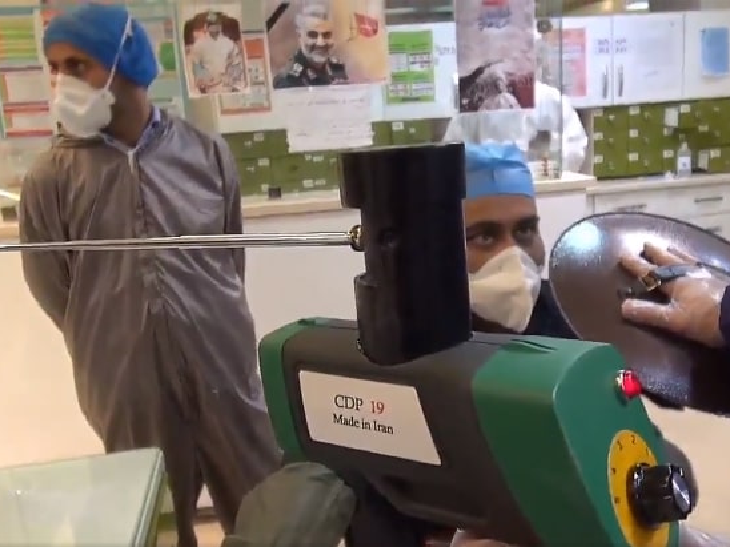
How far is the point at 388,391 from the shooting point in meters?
0.46

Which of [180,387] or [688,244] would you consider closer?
[688,244]

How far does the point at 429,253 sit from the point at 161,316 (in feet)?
4.21

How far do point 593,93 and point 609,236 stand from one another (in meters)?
3.19

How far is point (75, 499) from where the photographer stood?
907 millimetres

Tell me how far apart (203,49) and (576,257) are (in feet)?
5.68

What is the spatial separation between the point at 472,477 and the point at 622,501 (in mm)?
78

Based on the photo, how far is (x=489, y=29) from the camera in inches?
92.3

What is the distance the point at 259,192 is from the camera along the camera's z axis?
2.39 metres

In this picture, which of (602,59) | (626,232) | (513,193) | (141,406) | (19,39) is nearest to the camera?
(626,232)

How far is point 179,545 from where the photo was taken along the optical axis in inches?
72.5

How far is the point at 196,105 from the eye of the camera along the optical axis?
2317 mm

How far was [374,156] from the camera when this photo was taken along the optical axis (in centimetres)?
44

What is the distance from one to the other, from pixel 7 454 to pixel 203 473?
0.73 m

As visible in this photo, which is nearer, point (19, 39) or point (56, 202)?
point (56, 202)

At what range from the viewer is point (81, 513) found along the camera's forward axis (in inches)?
34.2

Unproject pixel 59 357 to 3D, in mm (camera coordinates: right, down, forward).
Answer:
(-786, 216, 2218)

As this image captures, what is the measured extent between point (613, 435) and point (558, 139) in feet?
7.08

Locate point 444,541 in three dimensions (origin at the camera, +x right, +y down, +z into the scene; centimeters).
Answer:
(5, 17, 54)

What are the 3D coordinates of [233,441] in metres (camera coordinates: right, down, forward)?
(-0.27, 0.35, 1.76)

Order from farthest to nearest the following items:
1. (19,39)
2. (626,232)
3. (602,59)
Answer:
(602,59), (19,39), (626,232)

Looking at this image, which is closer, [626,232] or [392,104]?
[626,232]

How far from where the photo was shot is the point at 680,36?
384 cm
